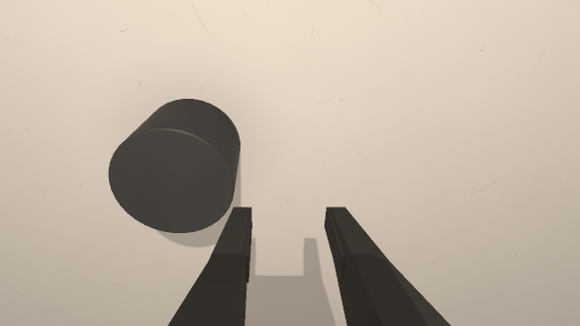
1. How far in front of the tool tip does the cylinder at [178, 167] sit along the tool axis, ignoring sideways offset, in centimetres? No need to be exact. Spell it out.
Two centimetres.
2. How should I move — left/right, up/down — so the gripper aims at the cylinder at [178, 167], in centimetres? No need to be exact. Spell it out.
Left five centimetres; up one centimetre.
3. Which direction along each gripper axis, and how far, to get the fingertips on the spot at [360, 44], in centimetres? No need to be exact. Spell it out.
Right four centimetres; up six centimetres; forward seven centimetres.
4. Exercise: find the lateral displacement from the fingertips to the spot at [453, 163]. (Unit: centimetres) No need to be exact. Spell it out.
Right twelve centimetres.
